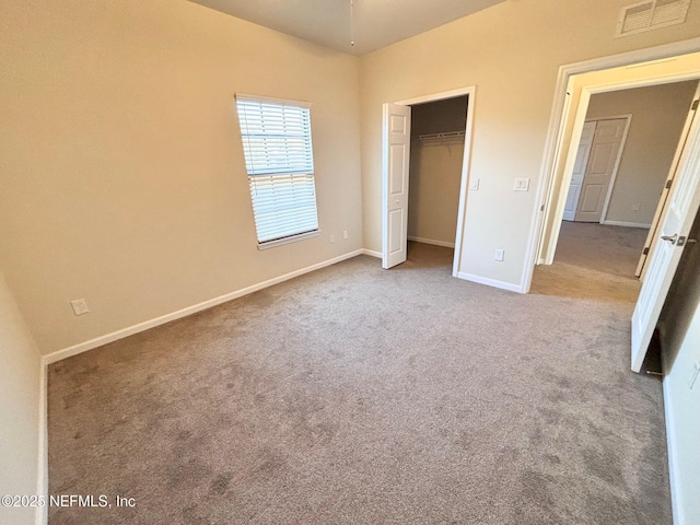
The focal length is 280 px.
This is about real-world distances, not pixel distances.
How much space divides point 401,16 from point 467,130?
1.25 m

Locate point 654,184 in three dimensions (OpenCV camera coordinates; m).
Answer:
(5.84, -1.50, 5.32)

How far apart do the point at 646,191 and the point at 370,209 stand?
5.64 meters

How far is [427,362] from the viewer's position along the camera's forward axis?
2004 mm

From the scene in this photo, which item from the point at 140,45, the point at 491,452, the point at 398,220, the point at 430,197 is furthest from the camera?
the point at 430,197

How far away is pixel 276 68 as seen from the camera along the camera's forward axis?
2.91 m

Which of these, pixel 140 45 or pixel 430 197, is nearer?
pixel 140 45

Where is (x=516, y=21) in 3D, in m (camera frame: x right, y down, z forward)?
(1.47, -2.12, 2.44)

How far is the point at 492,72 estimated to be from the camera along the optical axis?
267 cm

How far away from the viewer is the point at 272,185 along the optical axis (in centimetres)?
313

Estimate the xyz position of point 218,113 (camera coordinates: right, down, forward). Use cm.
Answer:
(-123, -140, 260)

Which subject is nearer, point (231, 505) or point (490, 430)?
point (231, 505)

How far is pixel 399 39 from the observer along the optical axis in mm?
3166

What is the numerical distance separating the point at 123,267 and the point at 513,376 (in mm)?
3134

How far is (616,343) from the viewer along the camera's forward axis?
2.13 metres

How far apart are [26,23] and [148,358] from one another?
2.33 m

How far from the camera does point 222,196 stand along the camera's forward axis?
9.13ft

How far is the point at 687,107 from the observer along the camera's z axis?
4.84 m

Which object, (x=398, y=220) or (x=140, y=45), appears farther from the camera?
(x=398, y=220)

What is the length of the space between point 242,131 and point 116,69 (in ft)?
3.21

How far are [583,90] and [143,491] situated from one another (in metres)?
5.11

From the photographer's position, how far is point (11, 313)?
174cm

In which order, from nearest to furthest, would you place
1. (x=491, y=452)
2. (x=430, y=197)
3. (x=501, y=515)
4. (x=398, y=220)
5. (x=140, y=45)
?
(x=501, y=515) < (x=491, y=452) < (x=140, y=45) < (x=398, y=220) < (x=430, y=197)
